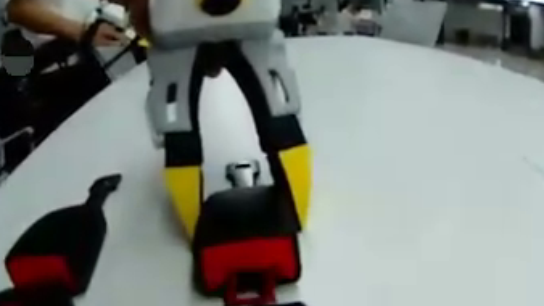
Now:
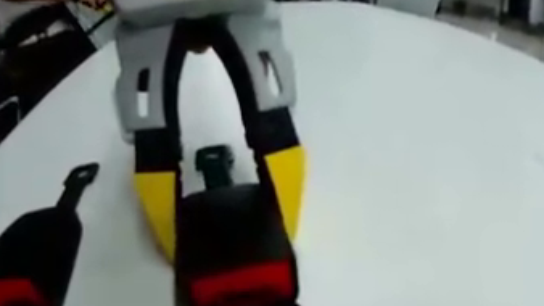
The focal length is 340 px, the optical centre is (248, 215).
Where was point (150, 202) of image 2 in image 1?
[177, 192]
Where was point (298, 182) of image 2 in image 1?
[307, 177]
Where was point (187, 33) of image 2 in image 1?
[207, 52]
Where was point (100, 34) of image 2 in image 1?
[116, 68]
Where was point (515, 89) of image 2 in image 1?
[511, 106]
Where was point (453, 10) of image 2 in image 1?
[456, 40]
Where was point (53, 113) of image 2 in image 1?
[75, 135]
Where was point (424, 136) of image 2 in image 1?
[420, 147]
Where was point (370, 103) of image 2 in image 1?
[372, 122]
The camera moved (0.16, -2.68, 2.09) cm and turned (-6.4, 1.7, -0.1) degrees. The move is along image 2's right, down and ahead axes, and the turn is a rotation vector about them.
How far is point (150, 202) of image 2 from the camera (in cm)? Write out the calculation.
Same point in image 1: (177, 192)
Lens distortion: small
Corrected for the turn = (177, 192) rotated by (6.4, -1.7, 0.1) degrees = (165, 153)
Disparity in y = 153 - 202 = -49 px
Pixels from centre = 153 - 215 = -62 px
Depth = (focal length * move down - pixels from centre * move ahead) / disparity = (340 * (-2.68) - (-62) * 2.09) / (-49) = (-911.2 - (-129.58)) / (-49) = -781.62 / (-49) = 16.0 cm
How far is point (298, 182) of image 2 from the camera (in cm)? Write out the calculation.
Same point in image 1: (307, 177)
Lens distortion: small
Corrected for the turn = (307, 177) rotated by (6.4, -1.7, 0.1) degrees = (298, 138)
Disparity in y = 138 - 182 = -44 px
Pixels from centre = 138 - 215 = -77 px
Depth = (focal length * move down - pixels from centre * move ahead) / disparity = (340 * (-2.68) - (-77) * 2.09) / (-44) = (-911.2 - (-160.93)) / (-44) = -750.27 / (-44) = 17.1 cm
